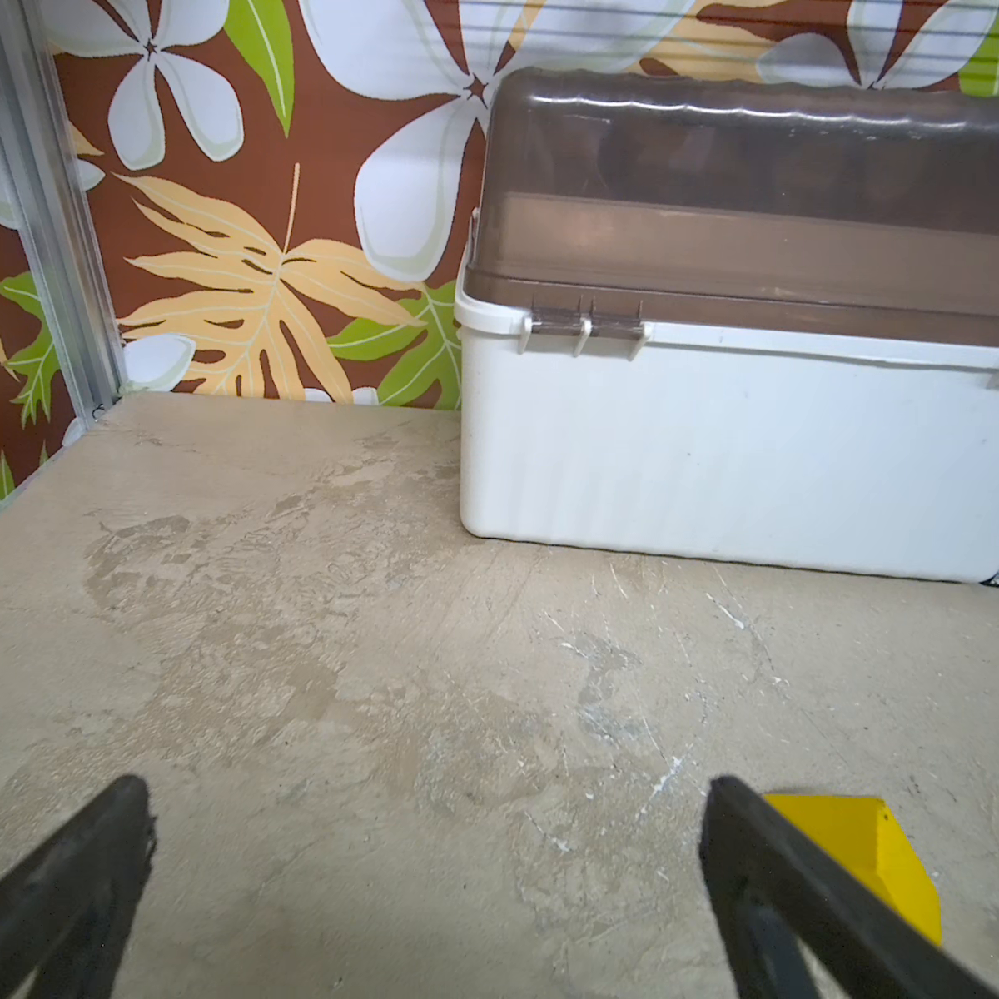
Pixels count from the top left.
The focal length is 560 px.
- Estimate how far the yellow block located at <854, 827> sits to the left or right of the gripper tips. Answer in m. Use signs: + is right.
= 0.147
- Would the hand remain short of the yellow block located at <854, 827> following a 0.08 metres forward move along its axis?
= no
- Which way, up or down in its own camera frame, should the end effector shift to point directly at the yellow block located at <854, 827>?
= down
